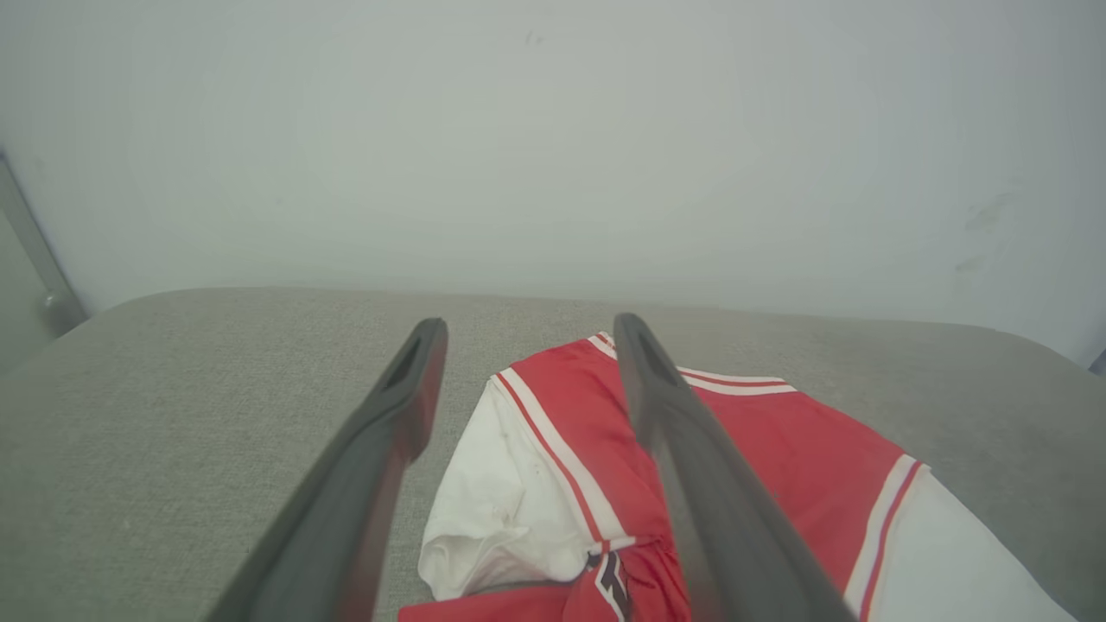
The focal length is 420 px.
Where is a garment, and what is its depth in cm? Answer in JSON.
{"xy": [547, 512], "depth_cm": 22.8}
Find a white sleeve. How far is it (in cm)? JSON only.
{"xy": [501, 536], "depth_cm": 21.4}
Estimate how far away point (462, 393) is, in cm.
30.9
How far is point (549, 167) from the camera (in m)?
0.545
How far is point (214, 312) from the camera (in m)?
0.388
